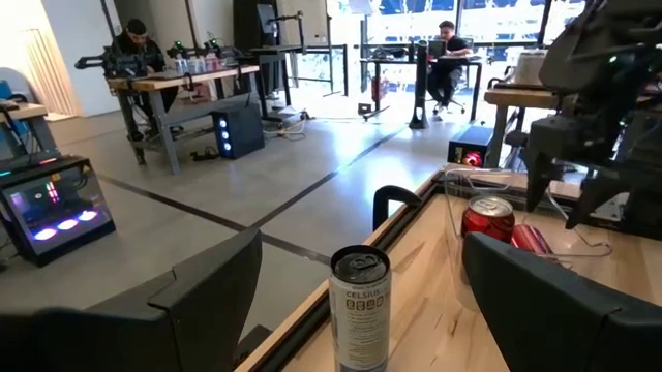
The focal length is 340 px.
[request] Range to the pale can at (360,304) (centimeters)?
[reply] 28.7 centimeters
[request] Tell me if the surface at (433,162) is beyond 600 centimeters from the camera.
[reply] No
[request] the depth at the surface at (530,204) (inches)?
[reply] 18.0 inches
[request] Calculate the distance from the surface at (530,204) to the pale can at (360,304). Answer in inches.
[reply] 12.2 inches
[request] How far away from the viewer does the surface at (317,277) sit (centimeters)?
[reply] 177.7 centimeters
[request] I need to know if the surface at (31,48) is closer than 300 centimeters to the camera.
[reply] No
